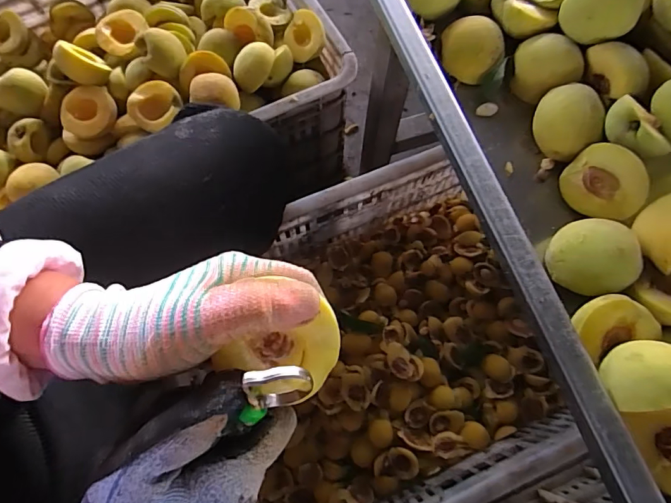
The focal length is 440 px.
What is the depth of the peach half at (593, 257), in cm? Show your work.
Edges: (544, 259), (643, 259)
Actual size ~ 7.6 cm
Size in pixels = 643 - 544 = 99 px
Distance = focal length * actual size / size in pixels = 440 * 7.6 / 99 = 33.8 cm
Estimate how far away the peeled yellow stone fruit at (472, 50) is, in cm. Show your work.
Edges: (471, 15), (471, 85)
Actual size ~ 6.7 cm
Size in pixels = 85 - 15 = 70 px
Distance = focal length * actual size / size in pixels = 440 * 6.7 / 70 = 42.1 cm
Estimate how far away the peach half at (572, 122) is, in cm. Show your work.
Edges: (567, 84), (567, 162)
Actual size ~ 6.7 cm
Size in pixels = 162 - 84 = 78 px
Distance = focal length * actual size / size in pixels = 440 * 6.7 / 78 = 37.8 cm
